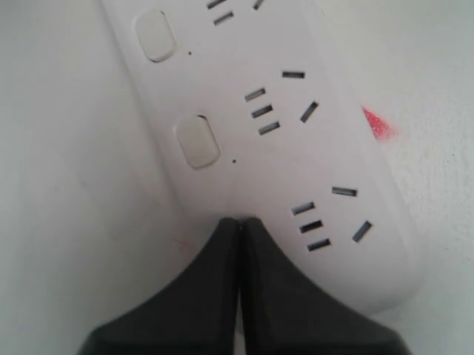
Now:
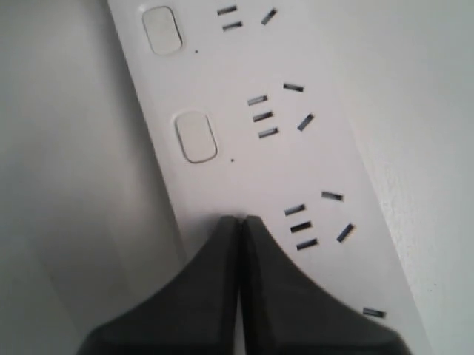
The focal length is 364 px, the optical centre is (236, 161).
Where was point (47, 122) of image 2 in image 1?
[71, 63]
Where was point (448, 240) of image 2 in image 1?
[464, 123]
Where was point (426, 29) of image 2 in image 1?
out of view
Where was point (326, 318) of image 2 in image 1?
on the gripper
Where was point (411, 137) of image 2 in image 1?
[410, 14]
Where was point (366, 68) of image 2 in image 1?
out of view
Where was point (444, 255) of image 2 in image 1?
[460, 140]
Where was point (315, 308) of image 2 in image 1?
on the gripper
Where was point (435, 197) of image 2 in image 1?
[444, 77]
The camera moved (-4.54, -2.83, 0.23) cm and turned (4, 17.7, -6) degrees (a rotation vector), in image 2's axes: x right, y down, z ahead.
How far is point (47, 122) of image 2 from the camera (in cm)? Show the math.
In image 1: (71, 63)
Lens distortion: small
Without the rotation = (71, 63) rotated by (-4, -17.7, 6) degrees = (-73, 45)
Parallax in x = -73 - 47 = -120 px
Pixels from centre = -73 - 236 = -309 px
Depth = (focal length · move right - pixels from centre · move ahead) / parallax = (364 · (-4.54) - (-309) · 0.23) / (-120) = (-1652.56 - (-71.07)) / (-120) = -1581.49 / (-120) = 13.2 cm
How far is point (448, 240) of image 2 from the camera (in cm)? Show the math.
In image 1: (464, 123)
Lens distortion: small
Without the rotation = (464, 123) rotated by (-4, -17.7, 6) degrees = (330, 167)
Parallax in x = 330 - 448 = -118 px
Pixels from centre = 330 - 236 = 94 px
Depth = (focal length · move right - pixels from centre · move ahead) / parallax = (364 · (-4.54) - 94 · 0.23) / (-118) = (-1652.56 - 21.62) / (-118) = -1674.18 / (-118) = 14.2 cm
